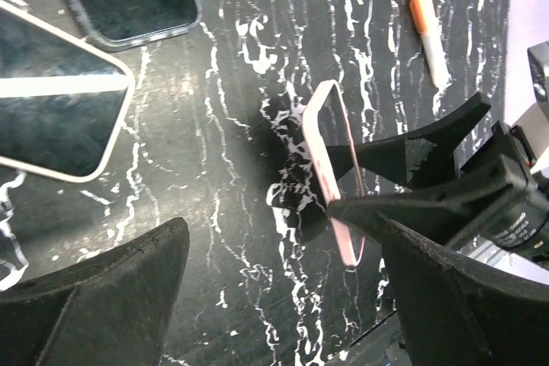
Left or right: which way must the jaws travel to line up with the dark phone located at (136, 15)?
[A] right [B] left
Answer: B
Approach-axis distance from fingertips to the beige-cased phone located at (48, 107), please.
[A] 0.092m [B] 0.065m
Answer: B
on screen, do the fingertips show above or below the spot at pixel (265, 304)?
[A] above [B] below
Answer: A
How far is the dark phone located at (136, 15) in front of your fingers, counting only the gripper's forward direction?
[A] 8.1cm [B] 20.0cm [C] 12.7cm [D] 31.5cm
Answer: C
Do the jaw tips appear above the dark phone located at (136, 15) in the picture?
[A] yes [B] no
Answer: B
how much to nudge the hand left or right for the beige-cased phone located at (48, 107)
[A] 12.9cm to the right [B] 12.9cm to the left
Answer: B
